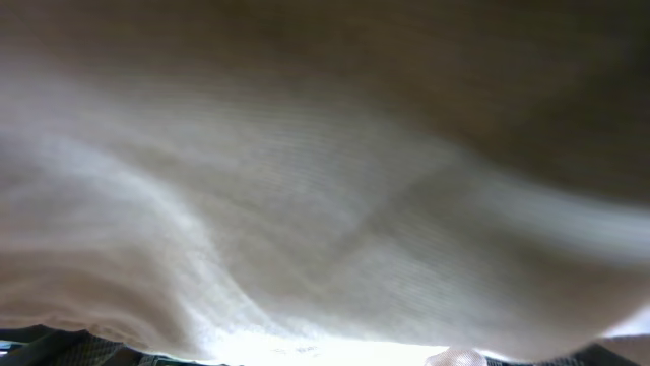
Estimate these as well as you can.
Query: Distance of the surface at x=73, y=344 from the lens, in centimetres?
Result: about 6.3 centimetres
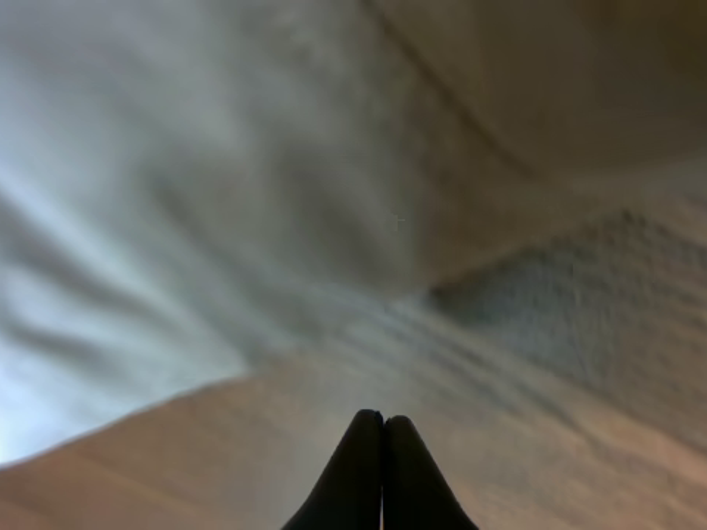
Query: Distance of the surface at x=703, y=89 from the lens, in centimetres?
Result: about 6.9 centimetres
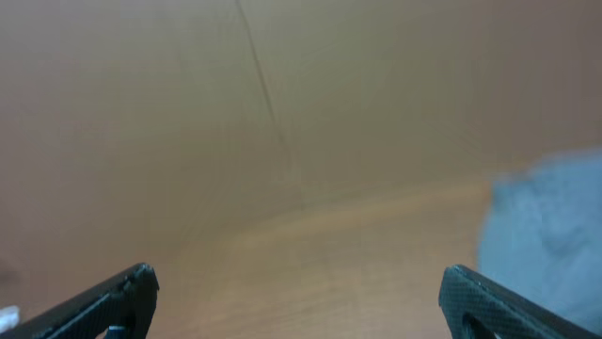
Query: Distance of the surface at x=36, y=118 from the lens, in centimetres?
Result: about 64.1 centimetres
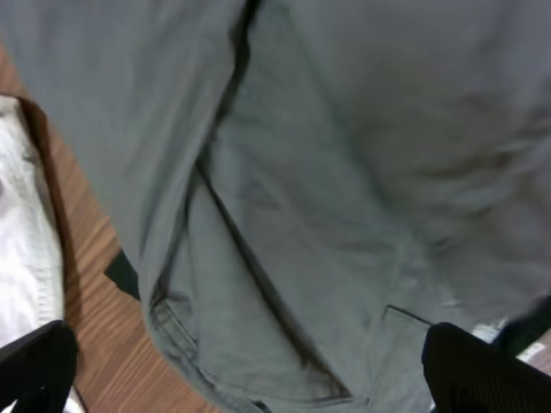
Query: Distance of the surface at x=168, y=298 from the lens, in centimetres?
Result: about 21.7 centimetres
